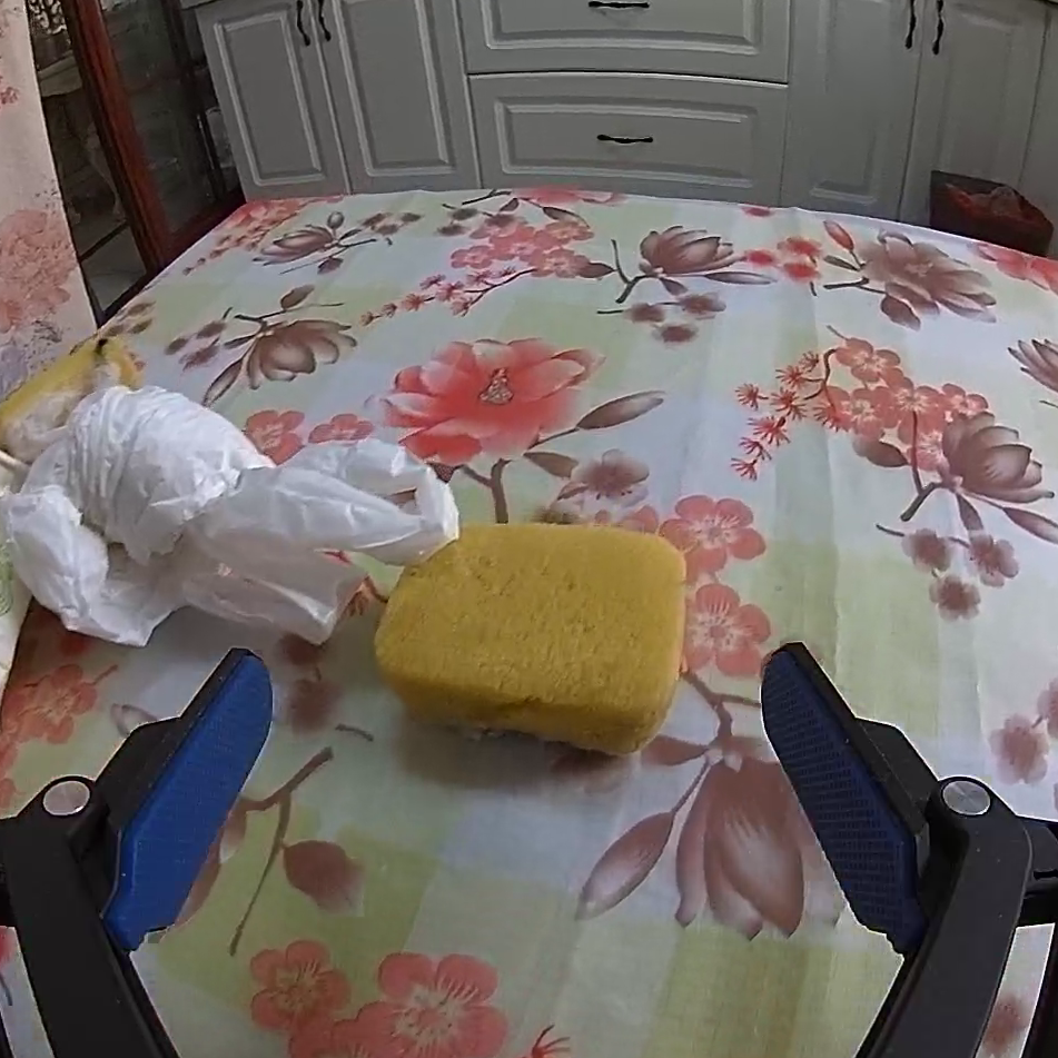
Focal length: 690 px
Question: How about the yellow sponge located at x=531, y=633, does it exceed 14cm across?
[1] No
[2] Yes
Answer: 1

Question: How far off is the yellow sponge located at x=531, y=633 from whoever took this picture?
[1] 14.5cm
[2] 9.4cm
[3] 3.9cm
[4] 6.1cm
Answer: 1

